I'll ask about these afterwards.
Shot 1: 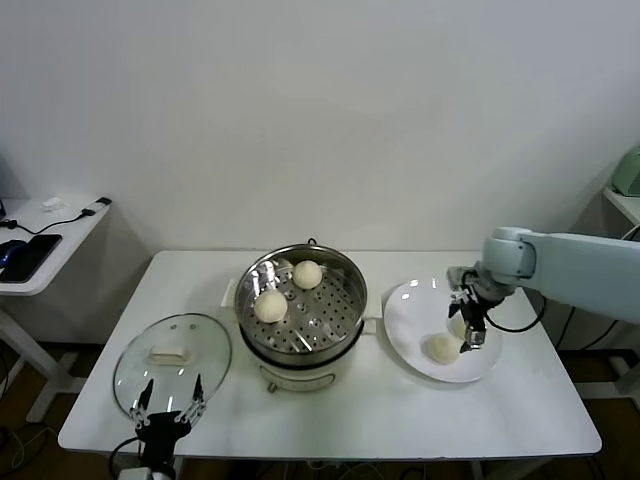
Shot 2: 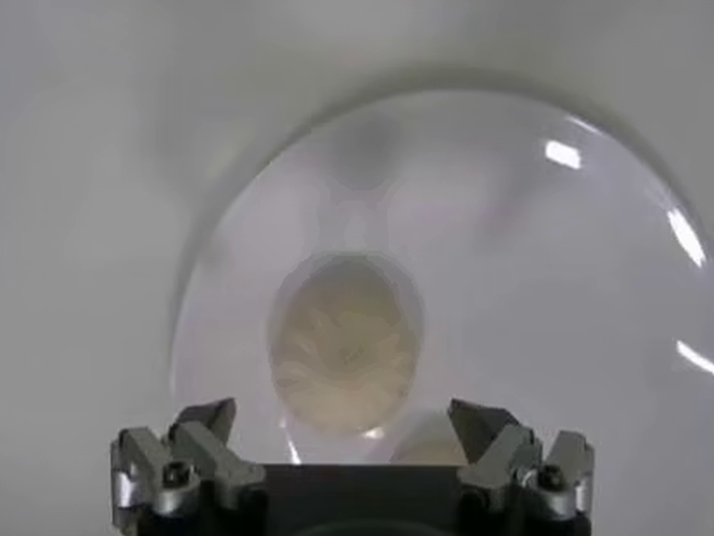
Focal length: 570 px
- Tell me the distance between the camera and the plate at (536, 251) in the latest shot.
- Approx. 0.331 m.
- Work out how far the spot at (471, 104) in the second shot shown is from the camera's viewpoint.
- Approx. 0.321 m.
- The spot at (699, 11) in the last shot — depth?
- Approx. 0.345 m.
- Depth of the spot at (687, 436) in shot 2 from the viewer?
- Approx. 0.334 m.
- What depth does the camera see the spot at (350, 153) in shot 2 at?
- Approx. 0.312 m.
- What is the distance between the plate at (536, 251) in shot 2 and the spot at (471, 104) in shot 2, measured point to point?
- Approx. 0.091 m.
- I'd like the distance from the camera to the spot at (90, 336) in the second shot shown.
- Approx. 0.301 m.
